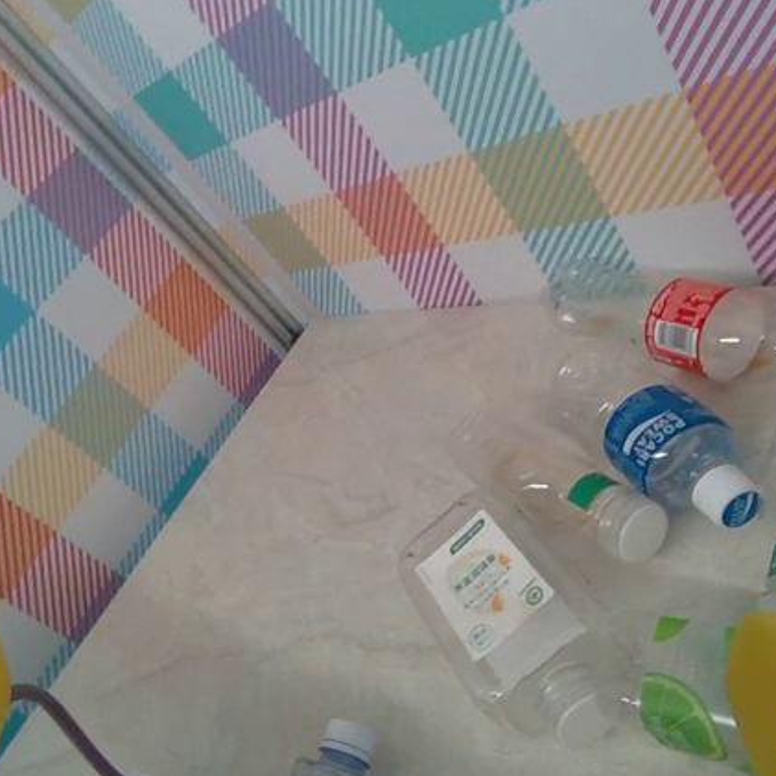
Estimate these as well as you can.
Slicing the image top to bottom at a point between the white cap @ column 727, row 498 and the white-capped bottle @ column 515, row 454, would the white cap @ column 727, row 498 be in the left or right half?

right

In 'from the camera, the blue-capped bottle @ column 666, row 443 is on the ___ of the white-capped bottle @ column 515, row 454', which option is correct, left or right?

right

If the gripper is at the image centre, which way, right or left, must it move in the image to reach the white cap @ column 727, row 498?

right

